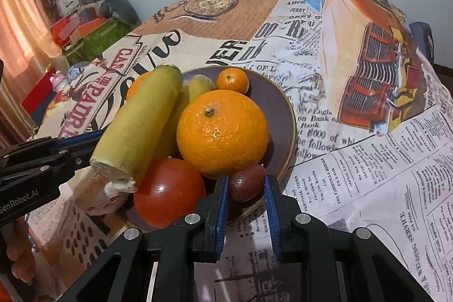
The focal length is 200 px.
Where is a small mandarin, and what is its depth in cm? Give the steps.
Pixel: (233, 81)
Edge pixels: (217, 77), (249, 82)
Apparent size = sqrt((249 - 217)^2 + (82 - 77)^2) = 32 px
Actual size ≈ 3.3 cm
Distance = focal length * actual size / apparent size = 200 * 3.3 / 32 = 20.6 cm
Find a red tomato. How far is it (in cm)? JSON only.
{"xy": [168, 192], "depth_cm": 10.5}
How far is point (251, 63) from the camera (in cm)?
25.4
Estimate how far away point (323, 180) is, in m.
0.139
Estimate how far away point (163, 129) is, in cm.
12.8
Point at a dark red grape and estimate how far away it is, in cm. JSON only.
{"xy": [246, 184], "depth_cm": 11.6}
